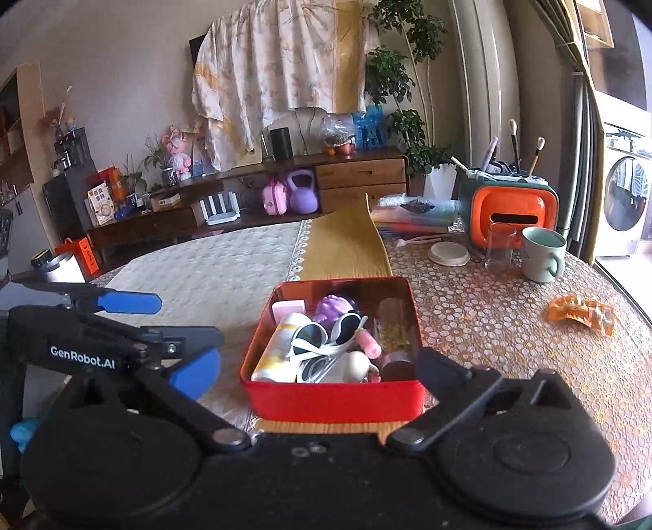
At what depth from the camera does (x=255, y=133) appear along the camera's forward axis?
5.756 feet

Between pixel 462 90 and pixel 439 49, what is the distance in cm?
27.7

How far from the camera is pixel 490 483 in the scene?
0.04 m

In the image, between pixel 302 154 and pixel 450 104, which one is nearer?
pixel 450 104

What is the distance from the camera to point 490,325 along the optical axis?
372 millimetres

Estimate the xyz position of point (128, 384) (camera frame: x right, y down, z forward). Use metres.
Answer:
(-0.057, 0.032, 0.073)

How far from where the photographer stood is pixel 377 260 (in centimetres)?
56.2

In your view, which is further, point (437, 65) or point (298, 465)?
point (437, 65)

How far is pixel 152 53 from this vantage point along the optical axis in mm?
1534

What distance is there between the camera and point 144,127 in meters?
1.86

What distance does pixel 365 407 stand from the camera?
0.874ft

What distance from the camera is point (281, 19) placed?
1322 millimetres

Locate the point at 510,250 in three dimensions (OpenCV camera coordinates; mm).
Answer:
(329, -46, 451)

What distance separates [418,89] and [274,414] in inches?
70.98

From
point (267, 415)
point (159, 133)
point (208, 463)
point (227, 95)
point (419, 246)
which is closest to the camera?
point (208, 463)

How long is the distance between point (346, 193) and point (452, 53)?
111.5 cm

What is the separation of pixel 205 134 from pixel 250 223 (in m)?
0.69

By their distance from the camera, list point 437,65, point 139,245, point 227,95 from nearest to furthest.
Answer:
point 437,65 → point 227,95 → point 139,245

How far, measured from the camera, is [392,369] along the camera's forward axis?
0.926 ft

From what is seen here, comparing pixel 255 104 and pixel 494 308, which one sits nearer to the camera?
pixel 494 308

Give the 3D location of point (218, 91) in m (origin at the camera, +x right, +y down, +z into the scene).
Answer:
(-0.660, -1.208, 1.618)

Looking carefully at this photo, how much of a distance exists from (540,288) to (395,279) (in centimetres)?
27.3

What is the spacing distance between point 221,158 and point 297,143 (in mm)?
528
